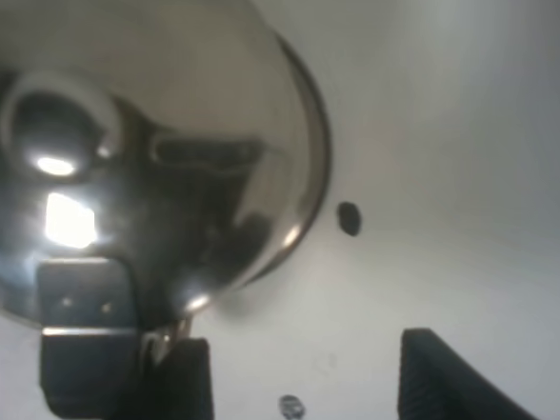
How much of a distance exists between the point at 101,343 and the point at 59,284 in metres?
0.014

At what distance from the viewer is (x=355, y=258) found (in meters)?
0.208

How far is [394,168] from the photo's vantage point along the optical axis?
207mm

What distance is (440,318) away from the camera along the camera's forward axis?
0.687ft

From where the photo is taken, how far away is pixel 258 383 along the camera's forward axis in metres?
0.210

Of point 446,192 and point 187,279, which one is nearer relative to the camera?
point 187,279

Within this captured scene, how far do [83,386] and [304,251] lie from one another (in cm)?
10.9

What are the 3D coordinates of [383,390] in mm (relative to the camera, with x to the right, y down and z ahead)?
(37, 65, 210)

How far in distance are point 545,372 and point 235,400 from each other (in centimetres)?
11.2

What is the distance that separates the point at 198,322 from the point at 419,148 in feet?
0.330

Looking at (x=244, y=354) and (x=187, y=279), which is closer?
(x=187, y=279)

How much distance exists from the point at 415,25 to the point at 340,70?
3.0 cm

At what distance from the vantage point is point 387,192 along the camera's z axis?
0.680 feet

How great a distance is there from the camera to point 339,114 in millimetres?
206

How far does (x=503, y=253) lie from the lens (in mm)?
209

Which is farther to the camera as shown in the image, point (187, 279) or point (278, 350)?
point (278, 350)

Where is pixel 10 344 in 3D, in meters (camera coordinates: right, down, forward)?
(-0.096, 0.048, 0.207)

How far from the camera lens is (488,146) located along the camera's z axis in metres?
0.207

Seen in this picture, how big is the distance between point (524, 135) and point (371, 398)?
10.8 centimetres

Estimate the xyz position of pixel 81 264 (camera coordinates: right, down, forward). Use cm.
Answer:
(-3.8, 1.0, 11.0)

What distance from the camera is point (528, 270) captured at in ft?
0.686
